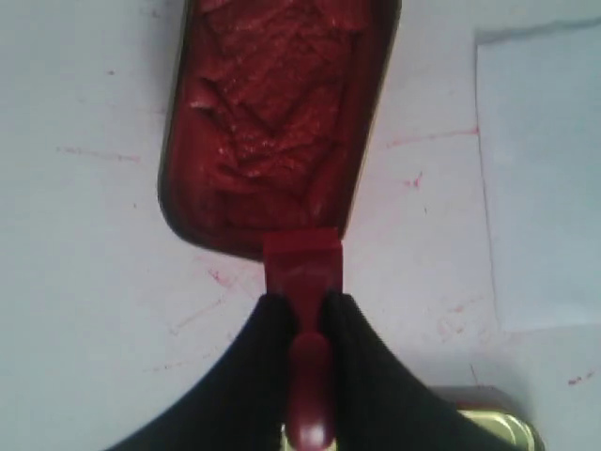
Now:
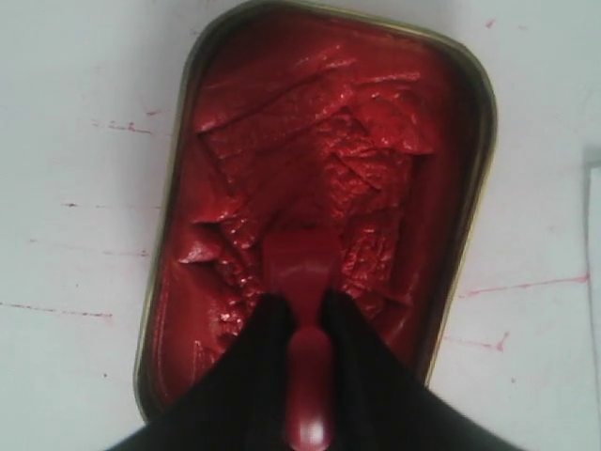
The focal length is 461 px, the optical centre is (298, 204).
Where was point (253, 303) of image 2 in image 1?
[240, 145]
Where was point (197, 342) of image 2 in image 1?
[201, 168]
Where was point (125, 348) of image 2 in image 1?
[147, 182]
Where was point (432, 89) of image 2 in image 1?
out of view
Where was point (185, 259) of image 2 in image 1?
[193, 104]
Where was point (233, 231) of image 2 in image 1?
[225, 90]
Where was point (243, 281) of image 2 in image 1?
[233, 127]
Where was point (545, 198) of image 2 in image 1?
[447, 71]
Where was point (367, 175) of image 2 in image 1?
[321, 50]
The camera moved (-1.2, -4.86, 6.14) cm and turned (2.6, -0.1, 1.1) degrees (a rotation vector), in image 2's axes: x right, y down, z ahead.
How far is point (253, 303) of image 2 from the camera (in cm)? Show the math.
Match in image 1: (240, 145)
Lens distortion: small
Without the rotation = (240, 145) rotated by (-2.6, 0.1, -1.1) degrees = (240, 167)
Shift in y = 167 - 303 = -136 px
Pixels from centre = 167 - 204 = -37 px
Depth = (focal length * move down - pixels from centre * move ahead) / shift = (461 * (-4.86) - (-37) * 6.14) / (-136) = (-2240.46 - (-227.18)) / (-136) = -2013.28 / (-136) = 14.8 cm
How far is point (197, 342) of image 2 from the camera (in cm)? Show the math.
Match in image 1: (201, 168)
Lens distortion: small
Without the rotation = (201, 168) rotated by (-2.6, 0.1, -1.1) degrees = (202, 191)
Shift in y = 191 - 342 = -151 px
Pixels from centre = 191 - 204 = -13 px
Depth = (focal length * move down - pixels from centre * move ahead) / shift = (461 * (-4.86) - (-13) * 6.14) / (-151) = (-2240.46 - (-79.82)) / (-151) = -2160.64 / (-151) = 14.3 cm
